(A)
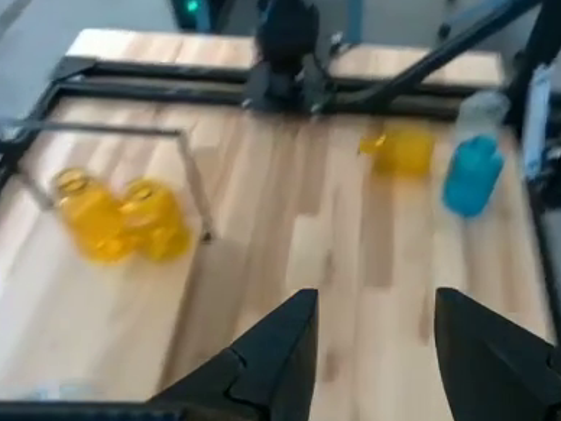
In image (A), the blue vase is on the right.
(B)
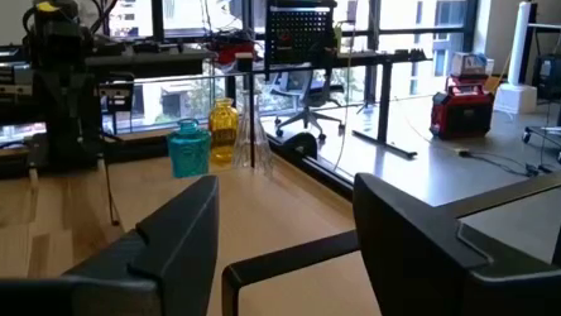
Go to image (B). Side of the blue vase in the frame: left.
